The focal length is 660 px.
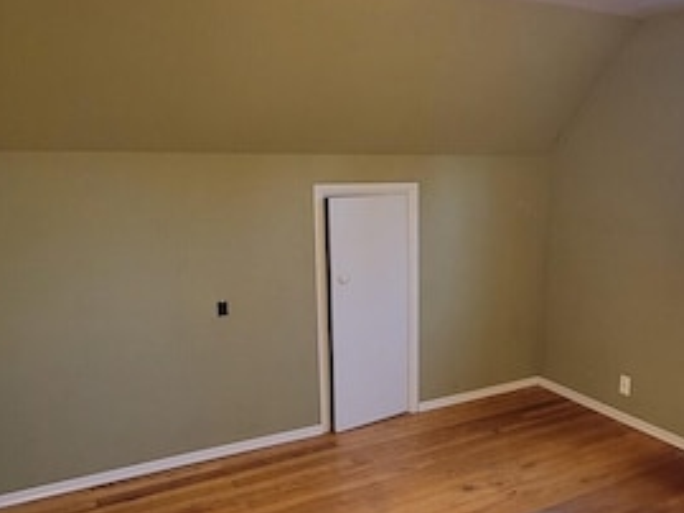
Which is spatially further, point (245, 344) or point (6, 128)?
point (245, 344)

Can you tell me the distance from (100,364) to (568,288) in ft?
9.16

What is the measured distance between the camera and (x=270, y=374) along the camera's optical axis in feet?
12.4

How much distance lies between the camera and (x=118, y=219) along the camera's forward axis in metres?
3.35

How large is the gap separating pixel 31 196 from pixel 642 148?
10.0ft

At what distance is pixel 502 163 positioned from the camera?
13.8 ft

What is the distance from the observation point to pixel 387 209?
12.9 ft

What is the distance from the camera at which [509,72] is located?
3520mm

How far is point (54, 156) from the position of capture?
127 inches

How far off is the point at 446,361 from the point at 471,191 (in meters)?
1.12

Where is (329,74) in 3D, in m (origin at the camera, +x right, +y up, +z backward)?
(-0.03, 0.84, -3.23)

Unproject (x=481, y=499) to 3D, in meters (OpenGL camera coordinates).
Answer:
(0.69, -1.18, -3.05)

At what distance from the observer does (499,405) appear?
4217 millimetres

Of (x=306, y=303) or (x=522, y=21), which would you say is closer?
(x=522, y=21)

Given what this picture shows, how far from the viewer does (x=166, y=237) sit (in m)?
3.44

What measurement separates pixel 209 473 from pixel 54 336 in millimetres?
998

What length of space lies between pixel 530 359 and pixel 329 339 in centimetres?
156

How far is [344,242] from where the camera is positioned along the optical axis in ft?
12.6

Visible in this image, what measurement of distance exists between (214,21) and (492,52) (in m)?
1.36

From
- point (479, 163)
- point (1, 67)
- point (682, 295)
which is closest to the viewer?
point (1, 67)

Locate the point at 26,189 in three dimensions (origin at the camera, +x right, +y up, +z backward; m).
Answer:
(-1.33, 0.28, -3.19)

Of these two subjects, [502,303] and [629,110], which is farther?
[502,303]

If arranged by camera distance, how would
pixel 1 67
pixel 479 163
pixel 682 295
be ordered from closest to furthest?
1. pixel 1 67
2. pixel 682 295
3. pixel 479 163
